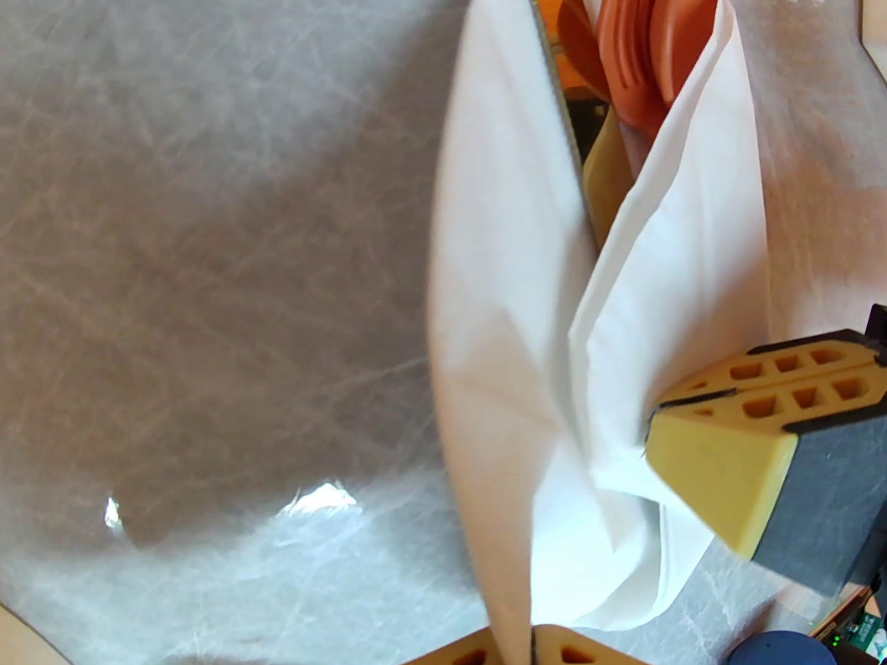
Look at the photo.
In image terms, is the orange fork at (631, 35) left of the end effector? True or false? False
Figure out the distance from the fingertips to the paper napkin at (507, 286). Approximately 6.6 cm
As seen by the hand camera, should the hand move up or down to line up on the orange fork at (631, 35)? Up
How much further along its pointing direction must the tool tip go to reach the level of the orange fork at (631, 35)? Approximately 7.1 cm
